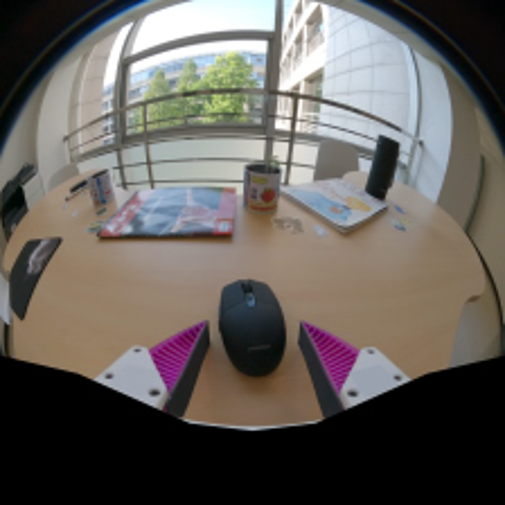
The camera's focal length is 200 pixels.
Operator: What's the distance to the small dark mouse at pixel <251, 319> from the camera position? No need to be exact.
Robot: roughly 17 cm
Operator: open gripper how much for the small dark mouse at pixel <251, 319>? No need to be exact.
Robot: roughly 6 cm
